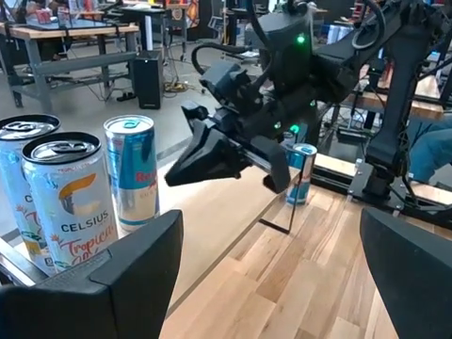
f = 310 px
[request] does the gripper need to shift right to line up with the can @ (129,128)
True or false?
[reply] false
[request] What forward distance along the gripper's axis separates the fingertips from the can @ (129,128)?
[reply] 17.2 centimetres
